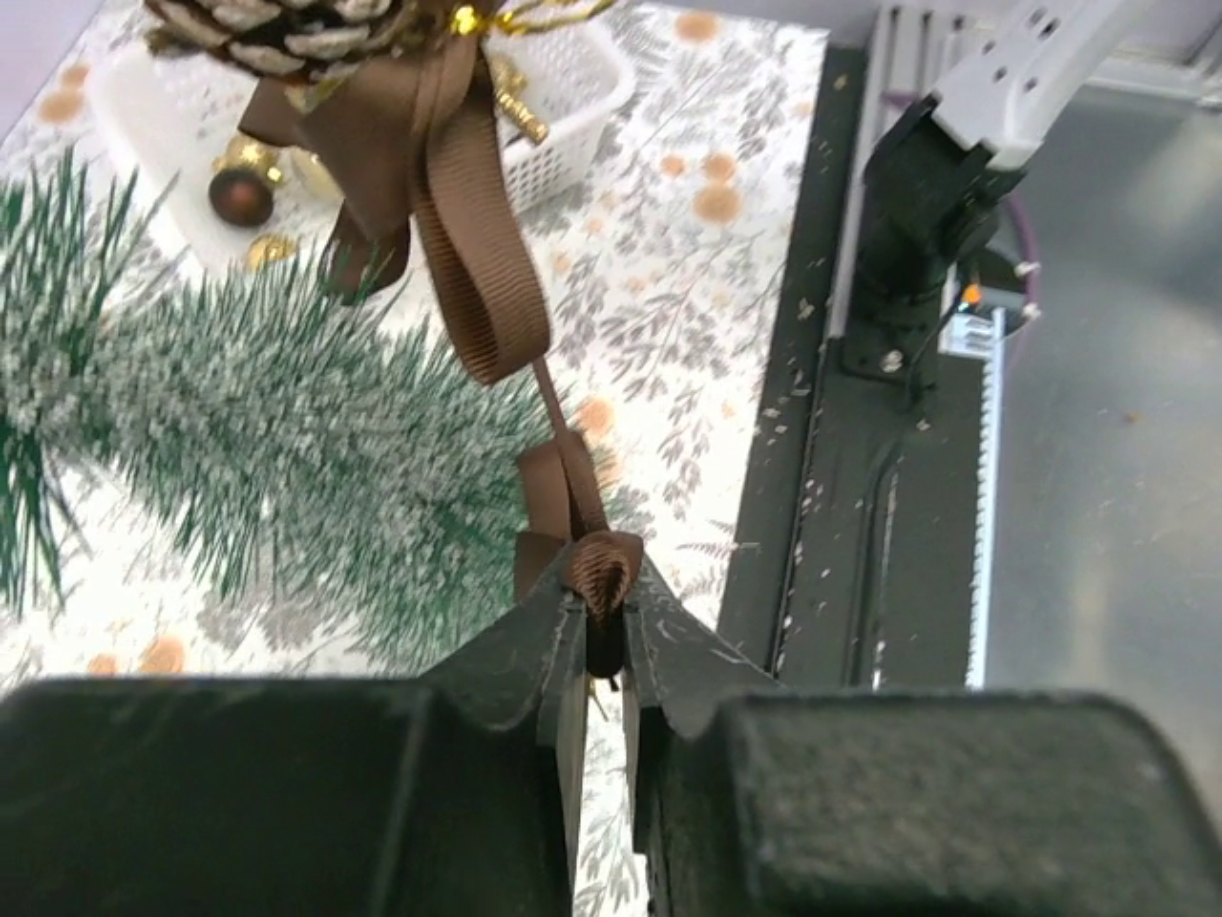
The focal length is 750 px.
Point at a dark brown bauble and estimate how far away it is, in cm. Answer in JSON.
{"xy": [239, 195], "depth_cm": 57.5}
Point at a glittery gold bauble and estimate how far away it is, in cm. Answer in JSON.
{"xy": [277, 243], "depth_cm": 57.8}
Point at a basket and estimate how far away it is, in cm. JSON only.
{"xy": [167, 115], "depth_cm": 58.5}
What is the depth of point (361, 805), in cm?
3.8
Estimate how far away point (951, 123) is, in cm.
44.4
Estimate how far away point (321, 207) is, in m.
0.619
